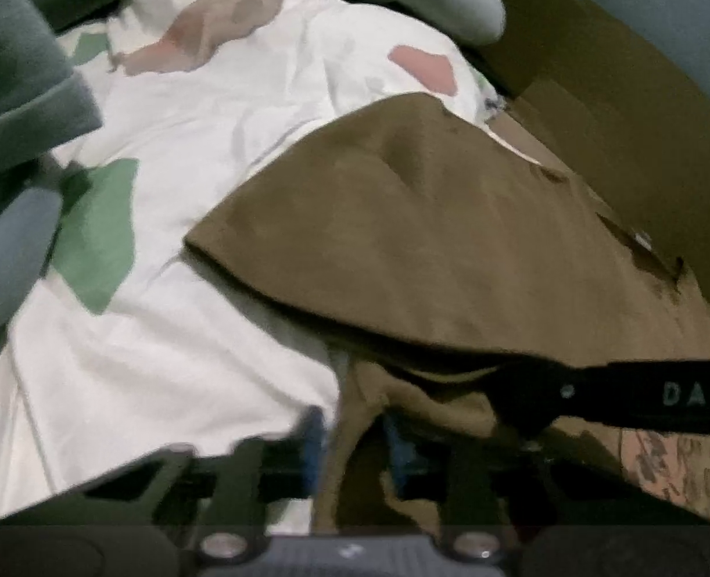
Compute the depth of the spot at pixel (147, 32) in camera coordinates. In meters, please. 0.262 m.
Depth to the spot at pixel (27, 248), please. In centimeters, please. 11.9 cm.
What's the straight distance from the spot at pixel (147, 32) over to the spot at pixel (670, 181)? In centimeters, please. 57.2 cm.
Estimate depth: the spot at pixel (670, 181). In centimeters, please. 41.7 cm.
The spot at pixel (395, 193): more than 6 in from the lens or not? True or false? True.
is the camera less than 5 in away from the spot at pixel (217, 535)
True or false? True.
